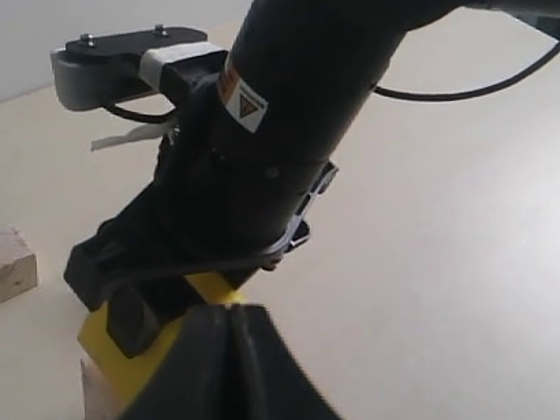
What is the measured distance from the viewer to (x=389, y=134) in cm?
74.3

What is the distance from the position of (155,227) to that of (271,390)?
0.741ft

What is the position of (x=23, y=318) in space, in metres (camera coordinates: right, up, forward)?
(-0.197, -0.084, 0.512)

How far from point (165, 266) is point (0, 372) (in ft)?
0.83

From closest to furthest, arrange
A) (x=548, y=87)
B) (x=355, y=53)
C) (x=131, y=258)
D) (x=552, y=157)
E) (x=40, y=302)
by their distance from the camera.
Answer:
(x=355, y=53), (x=131, y=258), (x=40, y=302), (x=552, y=157), (x=548, y=87)

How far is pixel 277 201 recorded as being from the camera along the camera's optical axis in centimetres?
29.6

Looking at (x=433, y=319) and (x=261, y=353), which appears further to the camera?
(x=433, y=319)

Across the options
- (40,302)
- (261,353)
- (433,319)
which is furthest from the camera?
(433,319)

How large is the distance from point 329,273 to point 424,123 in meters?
0.26

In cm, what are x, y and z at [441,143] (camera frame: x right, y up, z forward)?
(17.5, 7.3, 74.6)

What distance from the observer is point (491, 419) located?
0.52 metres

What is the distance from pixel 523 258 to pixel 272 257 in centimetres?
39.6

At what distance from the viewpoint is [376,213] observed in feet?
2.15

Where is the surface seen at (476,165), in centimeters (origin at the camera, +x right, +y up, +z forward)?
(20.5, 4.7, 72.8)

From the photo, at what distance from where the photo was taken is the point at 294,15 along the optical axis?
0.806 ft

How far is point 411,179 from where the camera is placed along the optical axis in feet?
2.29

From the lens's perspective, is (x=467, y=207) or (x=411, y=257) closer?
(x=411, y=257)

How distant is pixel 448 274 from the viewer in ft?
2.02

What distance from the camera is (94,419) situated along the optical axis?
44.9cm

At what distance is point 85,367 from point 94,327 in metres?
0.09

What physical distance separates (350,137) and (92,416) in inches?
15.96

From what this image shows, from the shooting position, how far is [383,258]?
616mm
